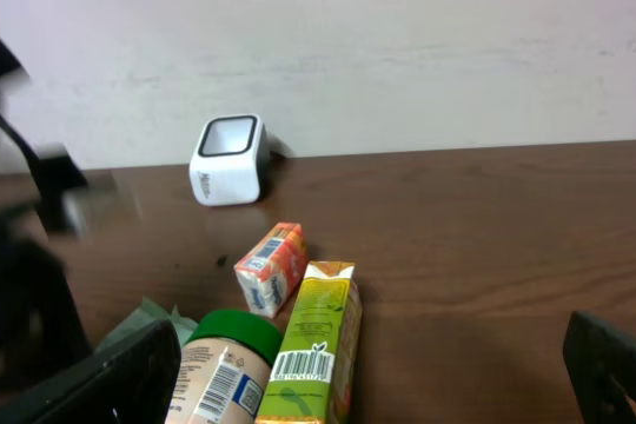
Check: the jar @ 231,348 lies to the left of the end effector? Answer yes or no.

yes

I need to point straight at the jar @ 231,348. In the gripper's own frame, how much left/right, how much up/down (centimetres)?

left by 7.9 cm, down by 9.6 cm

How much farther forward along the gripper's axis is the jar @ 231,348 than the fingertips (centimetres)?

9.8 cm

